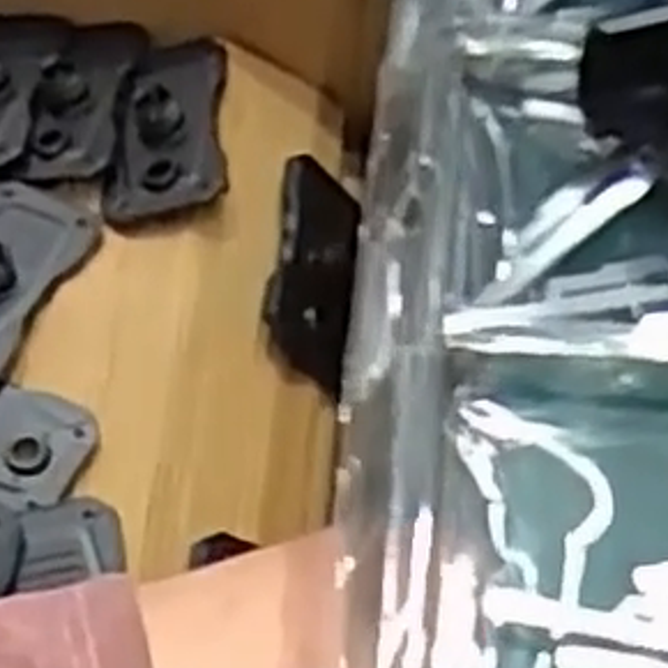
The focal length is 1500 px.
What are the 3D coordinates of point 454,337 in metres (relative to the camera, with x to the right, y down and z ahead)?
(0.029, 0.001, 0.364)

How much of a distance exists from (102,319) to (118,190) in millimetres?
67

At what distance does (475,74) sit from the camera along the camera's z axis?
0.424 metres

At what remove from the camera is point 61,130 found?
2.349ft

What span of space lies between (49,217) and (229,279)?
8.9cm

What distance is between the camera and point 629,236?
0.397 meters

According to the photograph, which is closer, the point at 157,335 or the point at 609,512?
the point at 609,512

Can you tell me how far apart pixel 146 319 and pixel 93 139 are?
102 mm

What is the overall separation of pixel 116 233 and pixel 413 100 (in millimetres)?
315

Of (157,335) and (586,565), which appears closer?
(586,565)

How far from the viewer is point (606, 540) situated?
360 millimetres

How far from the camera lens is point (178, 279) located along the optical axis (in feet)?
2.211

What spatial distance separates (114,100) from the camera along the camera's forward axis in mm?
725

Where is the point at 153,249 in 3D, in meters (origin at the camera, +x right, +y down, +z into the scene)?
(-0.082, -0.038, 0.680)

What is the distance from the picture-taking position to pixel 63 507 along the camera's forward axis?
0.592 m

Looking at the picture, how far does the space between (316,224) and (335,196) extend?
0.075ft

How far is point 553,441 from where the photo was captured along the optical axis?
369 millimetres

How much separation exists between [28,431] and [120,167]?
0.476 feet

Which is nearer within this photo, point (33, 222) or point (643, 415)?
point (643, 415)

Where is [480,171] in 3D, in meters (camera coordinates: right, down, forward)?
(0.039, -0.044, 0.419)

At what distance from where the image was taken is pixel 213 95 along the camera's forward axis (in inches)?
28.43
